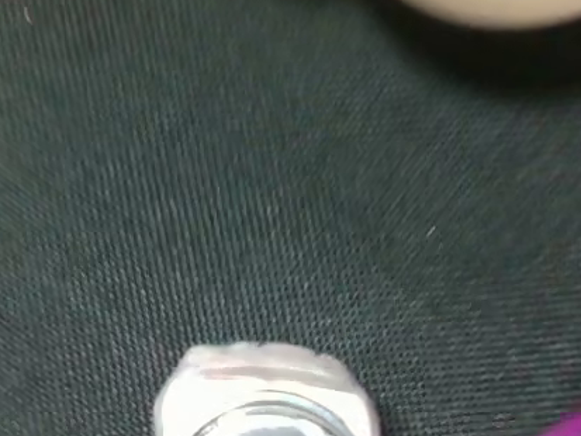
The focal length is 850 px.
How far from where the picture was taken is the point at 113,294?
0.645 ft

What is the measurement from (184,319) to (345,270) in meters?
0.039

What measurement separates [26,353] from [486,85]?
12.2 cm

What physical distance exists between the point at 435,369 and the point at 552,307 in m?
0.030

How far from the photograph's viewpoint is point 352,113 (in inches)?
7.78

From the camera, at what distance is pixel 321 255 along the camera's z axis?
7.83 inches

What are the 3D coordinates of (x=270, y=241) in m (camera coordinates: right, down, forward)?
(-0.005, 0.005, 0.198)

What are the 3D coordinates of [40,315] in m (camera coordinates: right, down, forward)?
(-0.058, 0.023, 0.196)

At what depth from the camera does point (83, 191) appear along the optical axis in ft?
0.641

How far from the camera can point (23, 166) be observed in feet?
0.638

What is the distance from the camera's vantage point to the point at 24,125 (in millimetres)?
194

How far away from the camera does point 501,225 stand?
201 mm

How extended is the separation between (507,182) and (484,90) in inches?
0.85

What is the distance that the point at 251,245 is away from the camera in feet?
0.649

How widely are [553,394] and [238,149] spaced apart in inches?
3.62

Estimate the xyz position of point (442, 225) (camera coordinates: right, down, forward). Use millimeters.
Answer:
(35, 2, 200)

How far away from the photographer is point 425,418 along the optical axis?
0.201 m

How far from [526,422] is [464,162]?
6.2 cm
